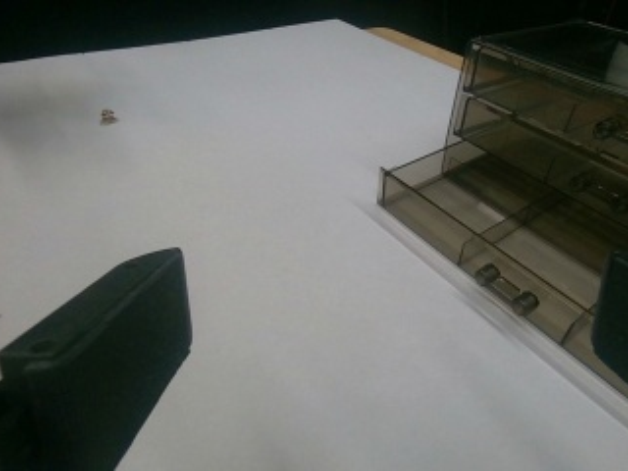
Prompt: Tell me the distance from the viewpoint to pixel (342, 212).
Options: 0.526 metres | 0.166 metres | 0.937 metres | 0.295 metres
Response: 0.295 metres

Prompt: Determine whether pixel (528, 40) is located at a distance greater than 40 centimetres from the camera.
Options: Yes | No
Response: No

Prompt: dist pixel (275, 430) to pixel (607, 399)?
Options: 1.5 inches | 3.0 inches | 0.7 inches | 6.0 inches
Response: 6.0 inches

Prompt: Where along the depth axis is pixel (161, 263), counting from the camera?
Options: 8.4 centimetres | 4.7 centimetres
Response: 8.4 centimetres

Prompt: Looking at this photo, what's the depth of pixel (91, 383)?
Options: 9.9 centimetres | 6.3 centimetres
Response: 6.3 centimetres

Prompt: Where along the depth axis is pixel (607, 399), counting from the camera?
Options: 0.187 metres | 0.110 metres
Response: 0.187 metres

